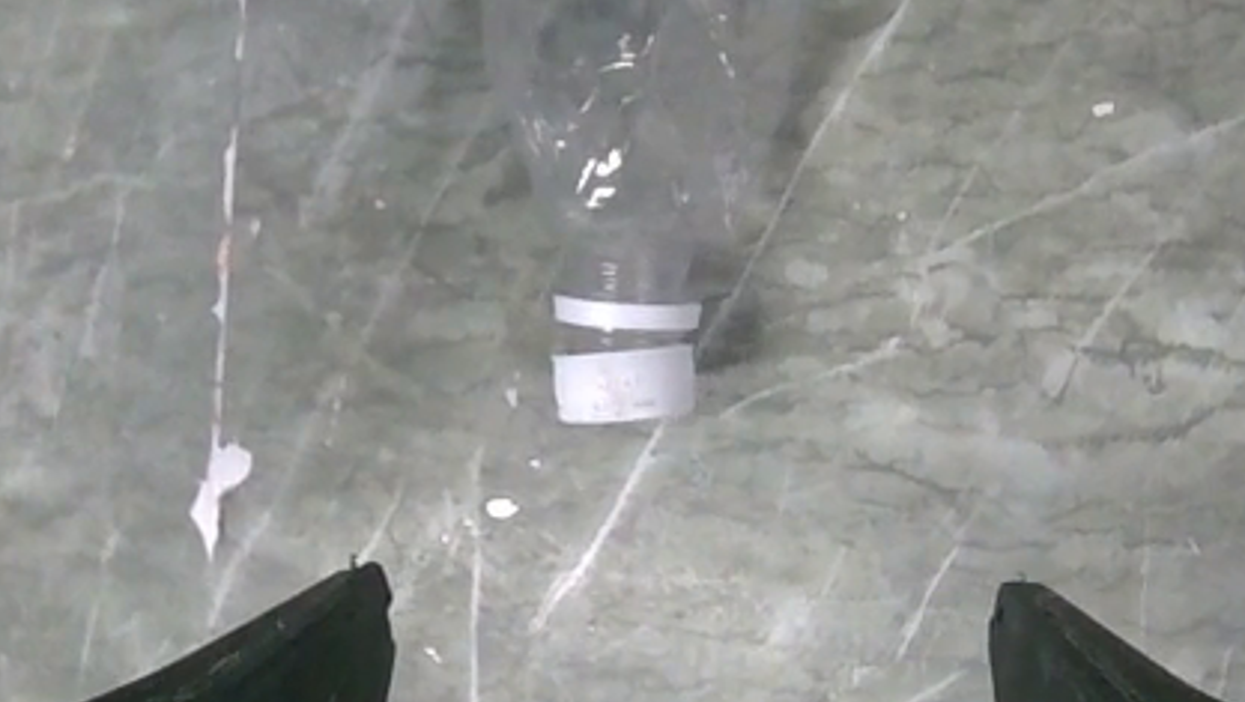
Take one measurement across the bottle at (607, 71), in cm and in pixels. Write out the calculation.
Real size ≈ 7.3 cm
Edge pixels: (490, 63), (788, 84)
Size in pixels = √((788 − 490)² + (84 − 63)²) = 299 px
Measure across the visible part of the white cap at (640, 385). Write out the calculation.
Real size ≈ 3.3 cm
Edge pixels: (555, 393), (695, 380)
Size in pixels = √((695 − 555)² + (393 − 380)²) = 141 px
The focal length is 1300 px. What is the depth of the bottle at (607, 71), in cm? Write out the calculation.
Distance from the camera = focal length × real size ÷ size in pixels = 1300 × 7.3 ÷ 299 = 31.7 cm
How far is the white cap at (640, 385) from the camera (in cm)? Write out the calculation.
Distance from the camera = focal length × real size ÷ size in pixels = 1300 × 3.3 ÷ 141 = 30.4 cm
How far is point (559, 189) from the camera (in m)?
0.312
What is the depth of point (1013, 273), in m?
0.289
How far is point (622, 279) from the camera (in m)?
0.311
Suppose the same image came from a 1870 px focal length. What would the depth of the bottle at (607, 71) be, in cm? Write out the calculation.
Distance from the camera = focal length × real size ÷ size in pixels = 1870 × 7.3 ÷ 299 = 45.7 cm
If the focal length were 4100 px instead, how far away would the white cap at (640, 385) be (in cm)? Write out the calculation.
Distance from the camera = focal length × real size ÷ size in pixels = 4100 × 3.3 ÷ 141 = 96.0 cm
